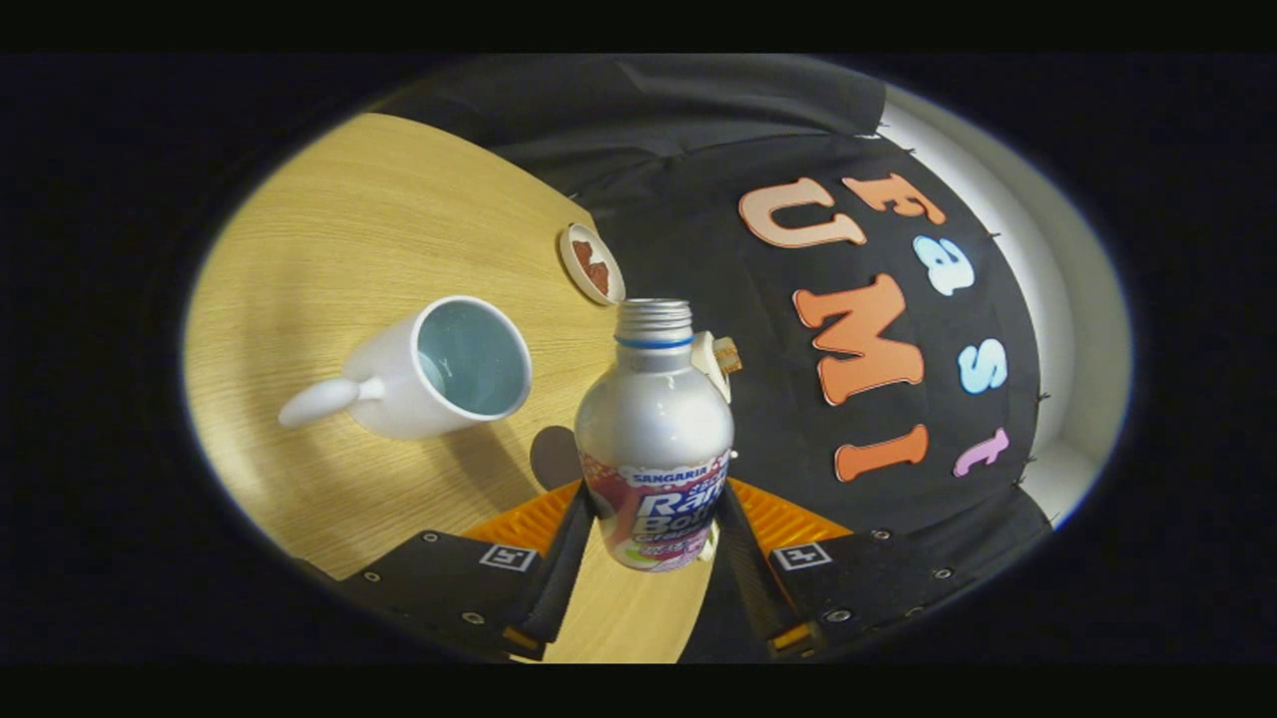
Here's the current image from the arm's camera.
Hey, which is nearer the camera, the small round coaster or the white cup?
The white cup.
How far should the jaws open to grab the bottle? A rough figure will do.
2 in.
Estimate the distance between the camera and the bottle. A rough figure will do.
4 in.
